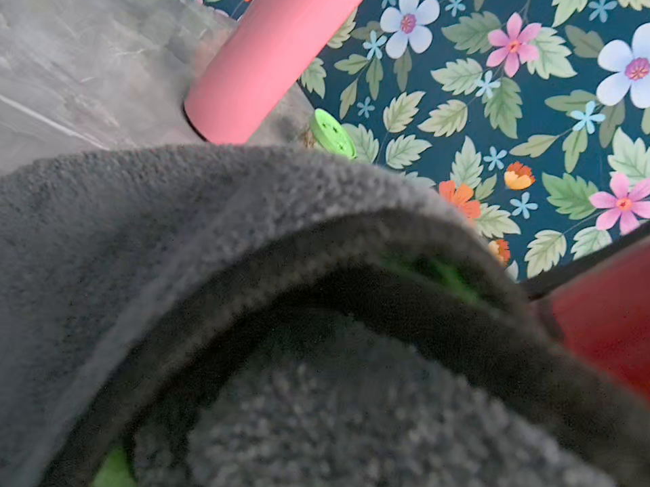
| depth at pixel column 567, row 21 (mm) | 616 |
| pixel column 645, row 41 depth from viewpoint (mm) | 578 |
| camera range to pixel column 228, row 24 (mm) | 648 |
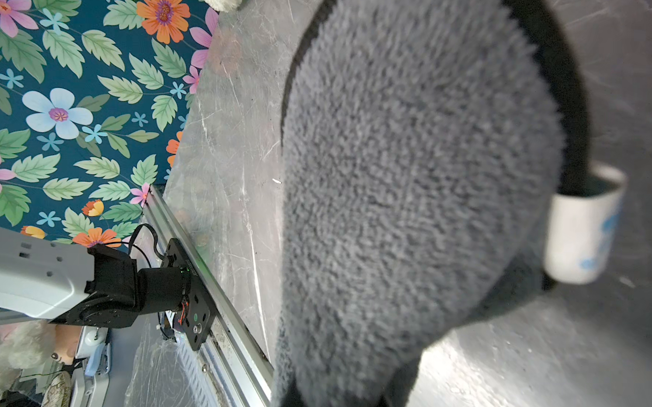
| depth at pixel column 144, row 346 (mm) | 500 |
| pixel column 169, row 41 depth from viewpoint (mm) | 528 |
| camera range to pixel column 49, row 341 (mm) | 602 |
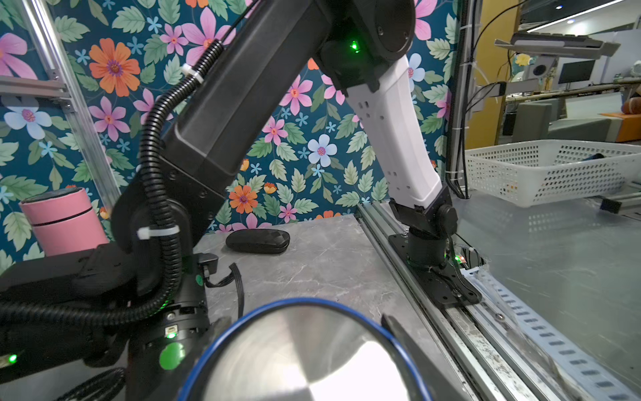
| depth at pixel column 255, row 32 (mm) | 168 |
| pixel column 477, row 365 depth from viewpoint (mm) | 249 |
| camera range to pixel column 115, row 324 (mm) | 151 |
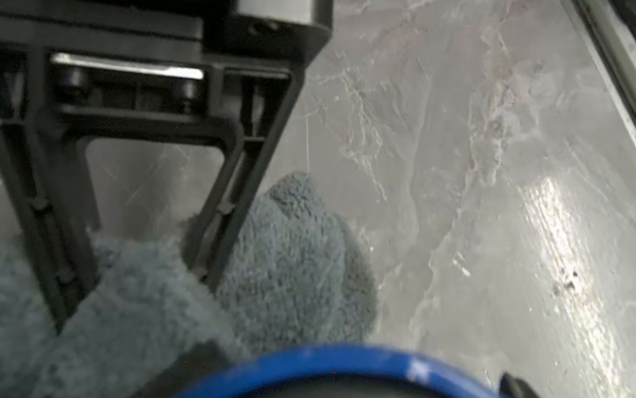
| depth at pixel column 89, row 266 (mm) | 104 |
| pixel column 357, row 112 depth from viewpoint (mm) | 322 |
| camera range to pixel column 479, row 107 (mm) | 306 |
